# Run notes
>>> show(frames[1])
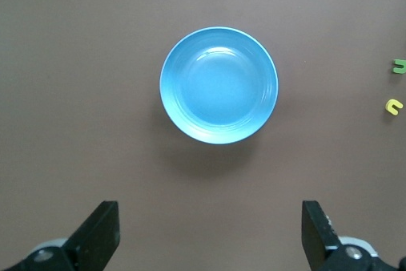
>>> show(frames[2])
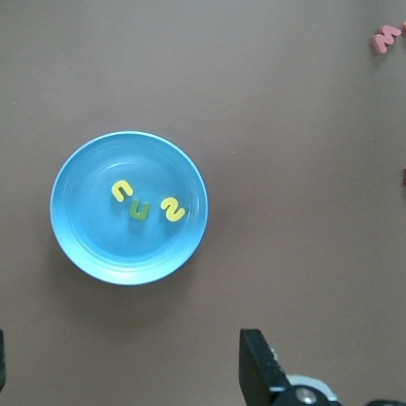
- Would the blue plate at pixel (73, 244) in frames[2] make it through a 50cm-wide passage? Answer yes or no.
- yes
